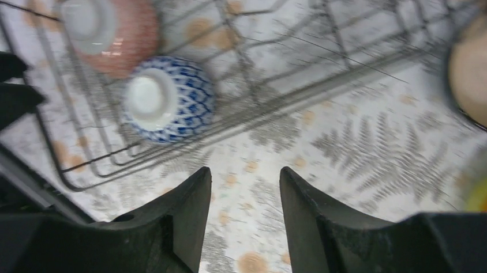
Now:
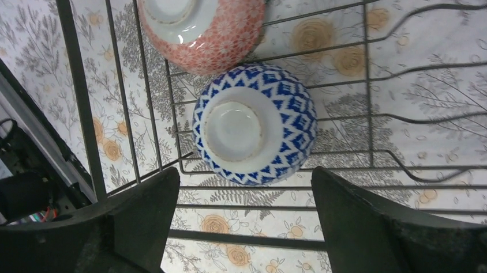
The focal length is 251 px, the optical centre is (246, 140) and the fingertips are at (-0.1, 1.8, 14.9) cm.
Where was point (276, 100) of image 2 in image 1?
[170, 71]
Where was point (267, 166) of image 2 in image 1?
[174, 117]
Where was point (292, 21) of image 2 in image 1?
[180, 24]
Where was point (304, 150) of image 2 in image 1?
[203, 103]
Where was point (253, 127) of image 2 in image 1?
[156, 91]
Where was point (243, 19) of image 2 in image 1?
[139, 27]
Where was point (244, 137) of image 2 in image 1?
[153, 101]
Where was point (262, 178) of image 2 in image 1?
[178, 130]
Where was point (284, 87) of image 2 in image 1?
[175, 63]
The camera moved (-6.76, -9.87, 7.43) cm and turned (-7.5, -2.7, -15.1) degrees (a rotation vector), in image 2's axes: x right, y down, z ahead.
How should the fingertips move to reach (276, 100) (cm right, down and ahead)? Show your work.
Same point in image 1: (170, 71)
Lens distortion: small
Corrected for the turn = (170, 71) rotated by (7.5, 2.7, 15.1) degrees = (205, 19)
Shift in y = 19 - 100 = -81 px
Pixels from centre = 19 - 140 = -121 px
Depth = (focal length * move down - pixels from centre * move ahead) / shift = (251 * (-9.87) - (-121) * 7.43) / (-81) = (-2477.37 - (-899.03)) / (-81) = -1578.34 / (-81) = 19.5 cm
Right of the camera = (x - centre x) * depth / focal length = (276 - 246) * 19.5 / 251 = 2.3 cm
Down from the camera = (y - centre y) * depth / focal length = (100 - 140) * 19.5 / 251 = -3.1 cm
From the fingertips = (right, down, depth) - fingertips = (2.3, -3.1, 19.5) - (-0.1, 1.8, 14.9) = (2.4, -4.9, 4.6) cm
Is that point where the fingertips would close? no
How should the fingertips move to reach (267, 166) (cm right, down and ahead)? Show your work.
Same point in image 1: (174, 117)
Lens distortion: small
Corrected for the turn = (174, 117) rotated by (7.5, 2.7, 15.1) degrees = (198, 67)
Shift in y = 67 - 166 = -99 px
Pixels from centre = 67 - 140 = -73 px
Depth = (focal length * move down - pixels from centre * move ahead) / shift = (251 * (-9.87) - (-73) * 7.43) / (-99) = (-2477.37 - (-542.39)) / (-99) = -1934.98 / (-99) = 19.5 cm
Right of the camera = (x - centre x) * depth / focal length = (267 - 246) * 19.5 / 251 = 1.6 cm
Down from the camera = (y - centre y) * depth / focal length = (166 - 140) * 19.5 / 251 = 2.0 cm
From the fingertips = (right, down, depth) - fingertips = (1.6, 2.0, 19.5) - (-0.1, 1.8, 14.9) = (1.7, 0.2, 4.6) cm
Is that point where the fingertips would close? no
